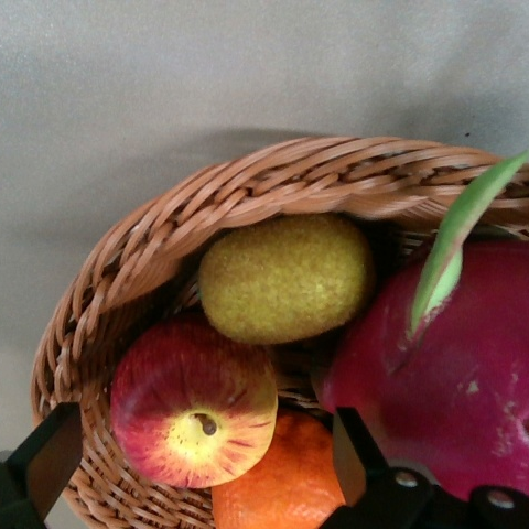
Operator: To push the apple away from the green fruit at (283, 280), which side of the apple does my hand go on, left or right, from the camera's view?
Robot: right
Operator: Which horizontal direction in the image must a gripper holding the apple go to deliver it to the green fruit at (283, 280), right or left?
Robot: right
